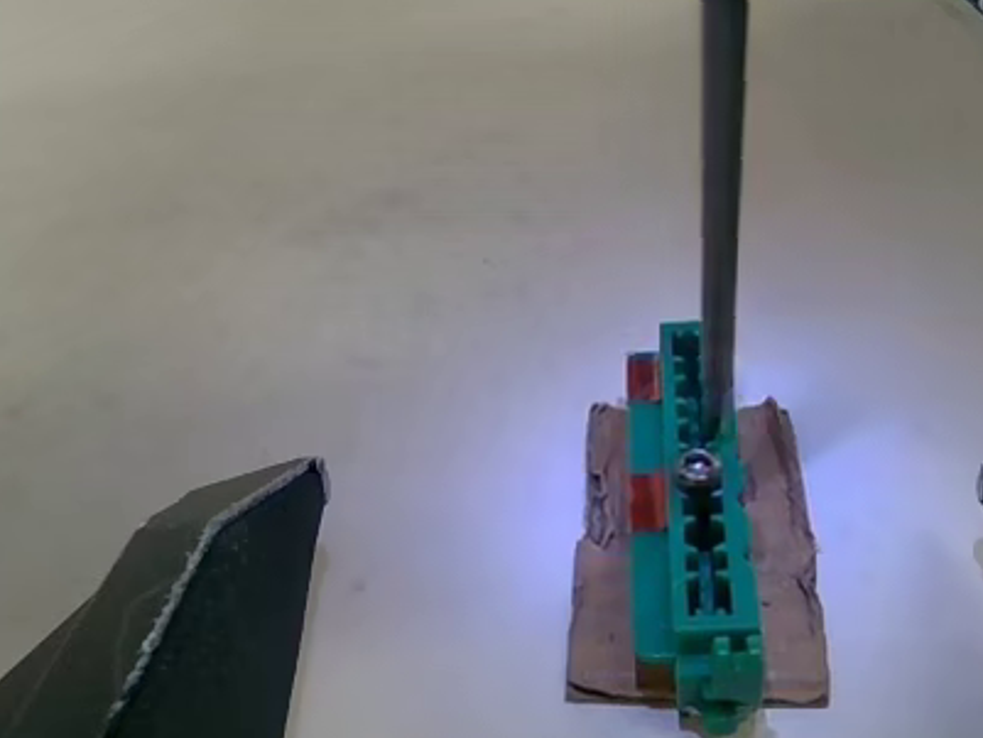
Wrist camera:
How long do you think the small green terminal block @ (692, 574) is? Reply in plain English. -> The estimate for the length of the small green terminal block @ (692, 574) is 4.7cm.
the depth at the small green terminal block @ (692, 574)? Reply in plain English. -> In camera coordinates, the small green terminal block @ (692, 574) has a depth of 9.7cm.
